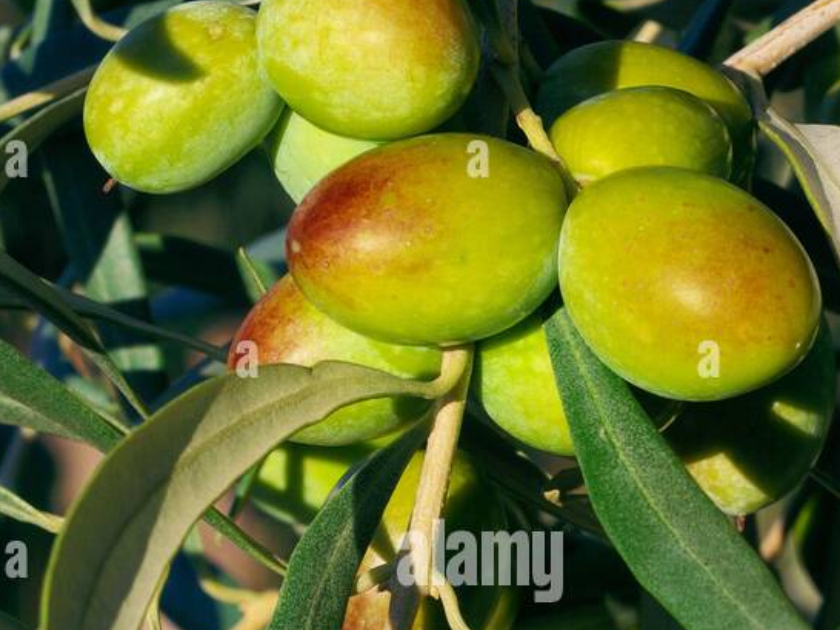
**Question:** What depth does the camera see the green olive seen at column 686, row 285 at?
**Answer:** 8.7 in

**Question:** What depth would a depth sensor at the camera report for the olive stem seen at column 399, row 601?
**Answer:** 9.5 in

**Question:** Determine whether the cluster of olives seen at column 490, row 282 is positioned at a distance of less than 20 in from the camera. Write 1 for yes and 0 for no.
**Answer:** 1

**Question:** How far is the ripening olive with red blush seen at column 430, row 237 from where the picture was taken?
**Answer:** 8.8 in

**Question:** Measure the straight-line distance from the olive stem seen at column 399, row 601 to the green olive seen at column 686, row 285.
**Answer:** 1.6 in

